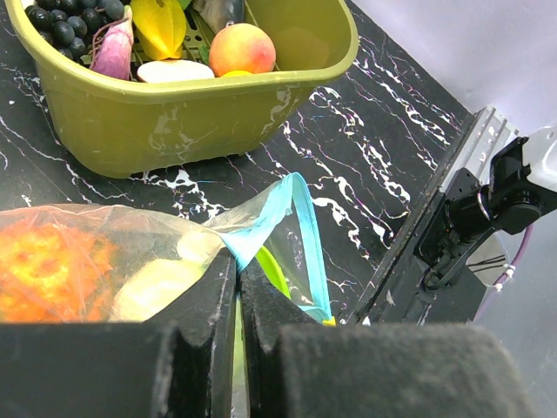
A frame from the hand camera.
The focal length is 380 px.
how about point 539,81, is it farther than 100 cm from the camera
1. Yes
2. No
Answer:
2
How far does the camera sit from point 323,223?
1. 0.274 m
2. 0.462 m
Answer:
2
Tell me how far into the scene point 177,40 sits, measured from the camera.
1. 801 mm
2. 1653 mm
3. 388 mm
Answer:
3
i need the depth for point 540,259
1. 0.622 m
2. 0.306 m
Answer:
1
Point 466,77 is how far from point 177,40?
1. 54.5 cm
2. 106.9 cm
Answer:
1
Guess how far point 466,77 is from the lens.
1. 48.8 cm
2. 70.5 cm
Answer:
2
